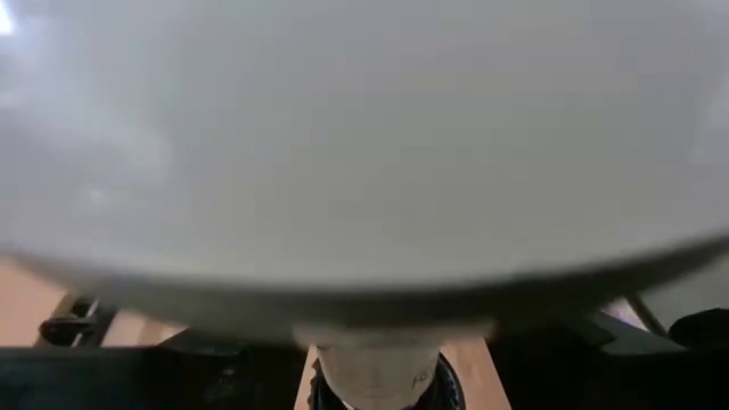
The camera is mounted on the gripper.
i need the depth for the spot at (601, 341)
roughly 6.0 cm
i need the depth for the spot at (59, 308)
roughly 55.1 cm
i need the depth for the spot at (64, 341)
roughly 50.3 cm
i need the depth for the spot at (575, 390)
roughly 6.3 cm
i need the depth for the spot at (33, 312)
roughly 54.8 cm
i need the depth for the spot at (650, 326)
roughly 46.2 cm
